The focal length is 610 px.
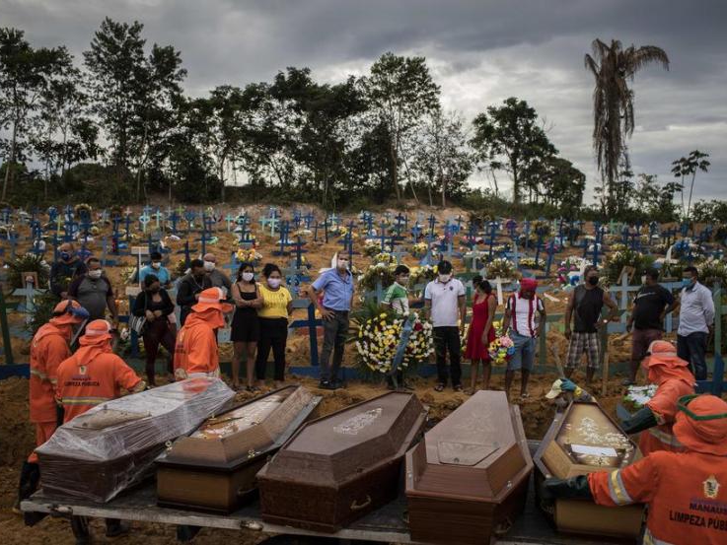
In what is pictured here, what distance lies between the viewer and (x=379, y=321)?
757cm

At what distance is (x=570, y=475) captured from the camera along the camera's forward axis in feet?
10.4

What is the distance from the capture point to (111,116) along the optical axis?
33534 mm

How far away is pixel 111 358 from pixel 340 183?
102 ft

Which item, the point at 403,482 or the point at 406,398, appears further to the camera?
the point at 406,398

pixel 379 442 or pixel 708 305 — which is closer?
pixel 379 442

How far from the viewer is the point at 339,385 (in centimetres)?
755

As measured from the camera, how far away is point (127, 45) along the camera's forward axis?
32752mm

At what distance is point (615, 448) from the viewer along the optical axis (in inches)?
138

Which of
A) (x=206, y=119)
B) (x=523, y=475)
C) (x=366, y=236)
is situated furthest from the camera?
(x=206, y=119)

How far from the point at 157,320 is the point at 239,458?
3994mm

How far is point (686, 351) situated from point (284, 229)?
1389 centimetres

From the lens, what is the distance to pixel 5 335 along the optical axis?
25.7 feet

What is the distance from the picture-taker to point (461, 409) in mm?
4047

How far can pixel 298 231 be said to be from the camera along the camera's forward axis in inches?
928

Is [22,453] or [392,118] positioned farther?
[392,118]

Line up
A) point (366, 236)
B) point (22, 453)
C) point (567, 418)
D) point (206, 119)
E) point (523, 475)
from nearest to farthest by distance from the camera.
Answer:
point (523, 475), point (567, 418), point (22, 453), point (366, 236), point (206, 119)

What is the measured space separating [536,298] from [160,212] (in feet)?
74.1

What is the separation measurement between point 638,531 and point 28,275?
33.4ft

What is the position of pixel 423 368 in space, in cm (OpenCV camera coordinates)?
(79, 126, 800)

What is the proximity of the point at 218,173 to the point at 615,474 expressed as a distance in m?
33.3

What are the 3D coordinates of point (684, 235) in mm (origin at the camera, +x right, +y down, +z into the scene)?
(11354, -1329, 21328)

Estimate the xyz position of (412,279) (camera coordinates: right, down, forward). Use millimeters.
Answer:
(963, 134, 11877)
